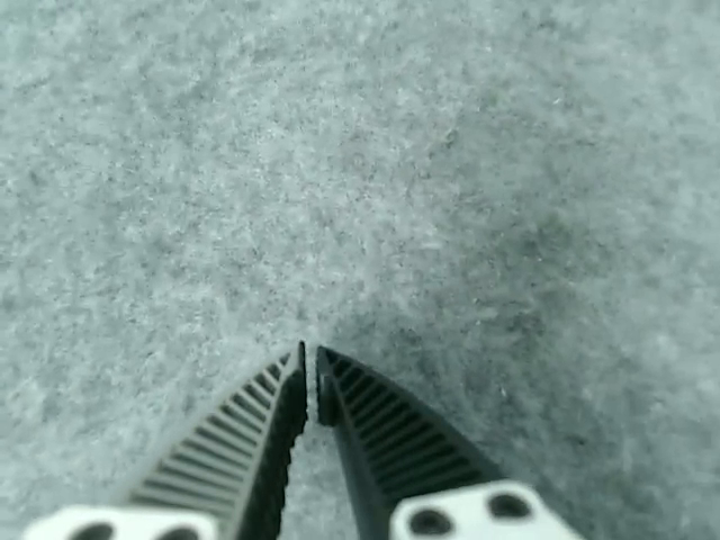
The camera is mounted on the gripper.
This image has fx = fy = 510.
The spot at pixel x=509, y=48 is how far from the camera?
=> 179 mm
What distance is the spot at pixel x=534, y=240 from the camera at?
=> 160 mm
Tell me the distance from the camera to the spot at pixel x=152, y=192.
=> 172 mm
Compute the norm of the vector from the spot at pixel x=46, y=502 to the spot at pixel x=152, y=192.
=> 99 mm
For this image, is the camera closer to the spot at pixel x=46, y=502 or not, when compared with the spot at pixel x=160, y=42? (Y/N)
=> Y
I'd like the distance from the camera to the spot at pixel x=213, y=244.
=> 166 mm
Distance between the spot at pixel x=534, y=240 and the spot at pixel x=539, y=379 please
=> 43 mm
